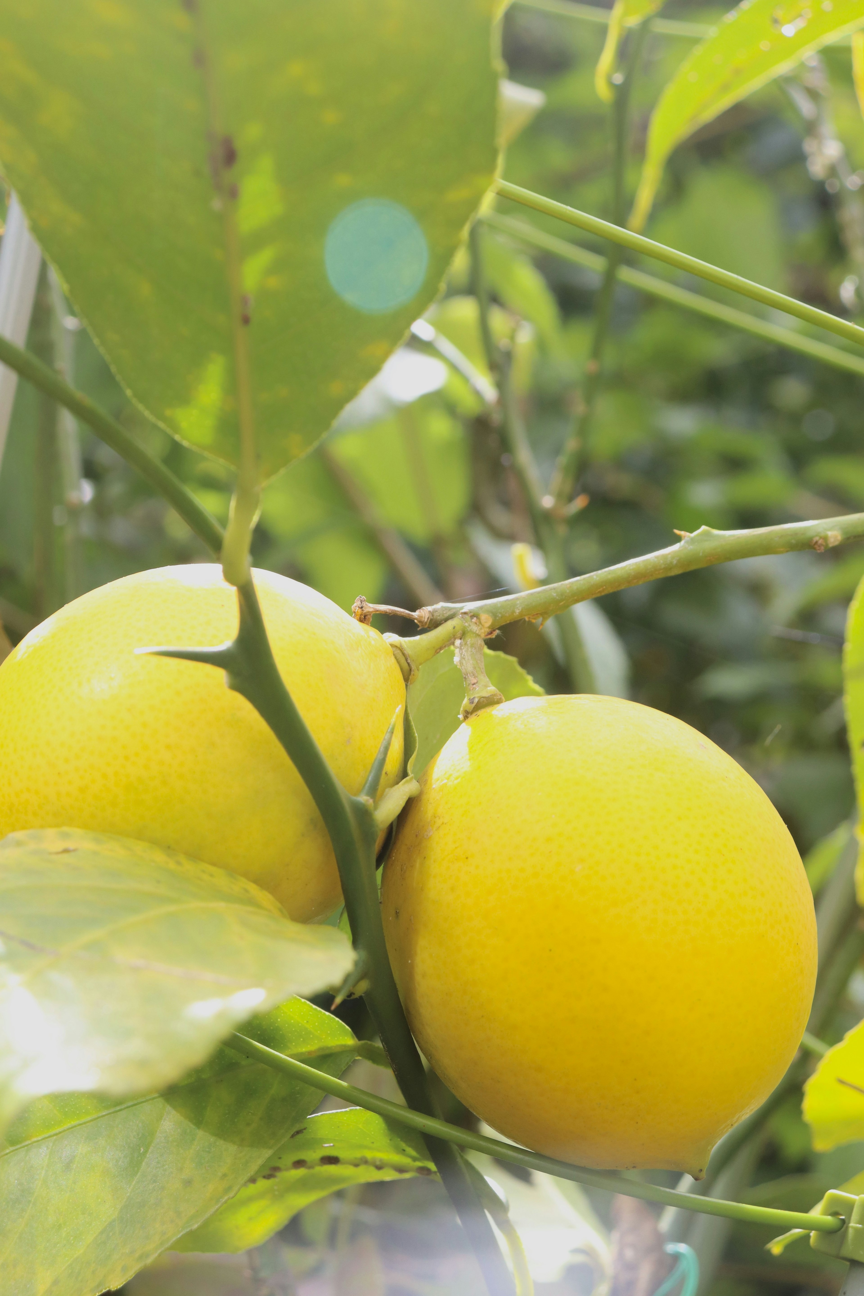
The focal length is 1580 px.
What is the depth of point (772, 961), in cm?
24.0
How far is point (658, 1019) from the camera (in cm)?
23.3
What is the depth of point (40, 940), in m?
0.194
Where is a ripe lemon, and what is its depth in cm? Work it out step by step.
Pixel: (600, 933)
Edge pixels: (507, 704), (697, 1174)
Size in pixels = √((697 − 507)² + (1174 − 704)²) = 507 px
Physical size ≈ 7.7 cm
Depth = focal length × physical size / size in pixels = 1580 × 7.7 / 507 = 24.0 cm
